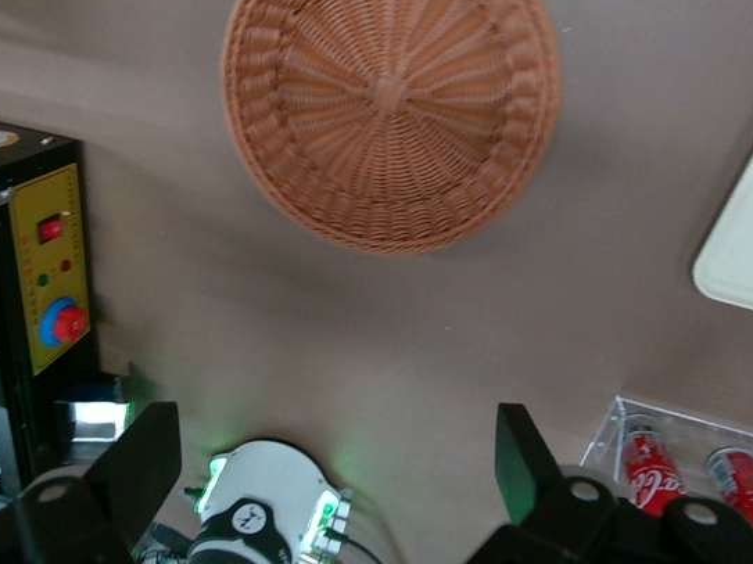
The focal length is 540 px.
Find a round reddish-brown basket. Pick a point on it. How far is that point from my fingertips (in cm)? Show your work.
Where the fingertips would meet: pixel (342, 410), depth: about 16.3 cm
Round reddish-brown basket: pixel (388, 65), depth: about 49.6 cm
Ahead = object depth - fingertip depth = 49.6 - 16.3 = 33.3 cm
Right of the fingertips: about 1.8 cm
Down from the fingertips: about -21.2 cm
Total distance = sqrt(ahead^2 + right^2 + down^2) = sqrt(33.3^2 + 1.8^2 + (-21.2)^2) = 39.5 cm
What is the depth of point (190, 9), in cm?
51.9
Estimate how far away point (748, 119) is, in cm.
46.7
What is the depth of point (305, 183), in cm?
53.7
